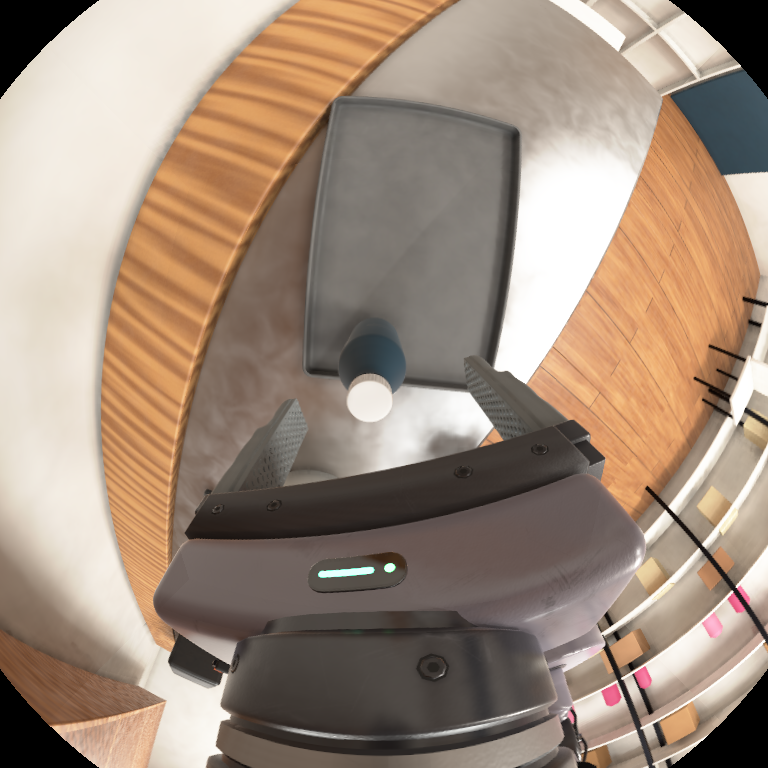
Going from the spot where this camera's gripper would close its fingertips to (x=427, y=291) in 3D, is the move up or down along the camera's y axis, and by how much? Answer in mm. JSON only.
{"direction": "up", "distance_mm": 146}

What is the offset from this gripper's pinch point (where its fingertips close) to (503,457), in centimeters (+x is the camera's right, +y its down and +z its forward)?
(3.1, 1.1, -11.9)

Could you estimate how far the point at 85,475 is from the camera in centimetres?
46.2

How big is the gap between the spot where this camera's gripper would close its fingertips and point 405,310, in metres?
0.27

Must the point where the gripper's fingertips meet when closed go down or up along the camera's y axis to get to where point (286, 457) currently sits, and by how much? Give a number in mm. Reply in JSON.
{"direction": "down", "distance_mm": 33}

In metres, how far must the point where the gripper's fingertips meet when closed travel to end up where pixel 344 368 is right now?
0.09

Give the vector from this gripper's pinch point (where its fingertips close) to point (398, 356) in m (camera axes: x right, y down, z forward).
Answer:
(0.015, -0.033, 0.086)

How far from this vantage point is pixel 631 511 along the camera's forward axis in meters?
1.97

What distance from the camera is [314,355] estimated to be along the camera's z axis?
1.463ft

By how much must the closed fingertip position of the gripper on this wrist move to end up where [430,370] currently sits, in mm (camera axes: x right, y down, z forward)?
(76, -29, 272)

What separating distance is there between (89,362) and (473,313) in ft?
2.59

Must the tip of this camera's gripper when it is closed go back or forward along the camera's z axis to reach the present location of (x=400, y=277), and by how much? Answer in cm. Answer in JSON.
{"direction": "forward", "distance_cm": 22.1}

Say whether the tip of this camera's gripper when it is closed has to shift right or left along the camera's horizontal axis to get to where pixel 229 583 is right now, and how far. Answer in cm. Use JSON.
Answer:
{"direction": "left", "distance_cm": 3.2}

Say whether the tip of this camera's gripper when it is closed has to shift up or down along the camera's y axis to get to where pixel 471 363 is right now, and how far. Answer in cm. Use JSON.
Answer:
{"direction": "up", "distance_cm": 1.9}

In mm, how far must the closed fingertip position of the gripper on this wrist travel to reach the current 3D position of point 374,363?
63

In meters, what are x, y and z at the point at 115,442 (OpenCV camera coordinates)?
(-0.679, 0.148, 0.494)

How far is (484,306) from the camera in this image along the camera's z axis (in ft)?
1.38

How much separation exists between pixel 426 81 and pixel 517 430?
553 mm

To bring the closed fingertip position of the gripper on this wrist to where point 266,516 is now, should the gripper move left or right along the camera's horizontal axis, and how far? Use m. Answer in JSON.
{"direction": "left", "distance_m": 0.030}

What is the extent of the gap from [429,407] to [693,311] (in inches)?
101.58
